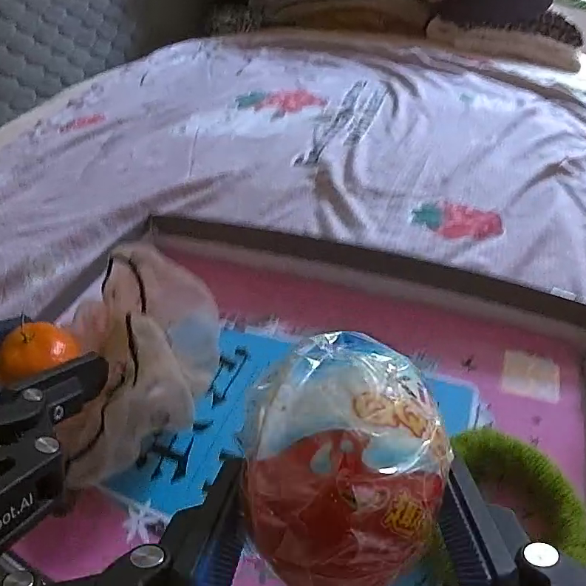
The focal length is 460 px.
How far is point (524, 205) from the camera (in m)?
0.353
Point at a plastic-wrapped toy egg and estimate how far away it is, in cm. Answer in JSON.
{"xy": [350, 469], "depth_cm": 8.8}
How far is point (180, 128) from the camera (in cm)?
43.2
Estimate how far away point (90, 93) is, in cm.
54.9
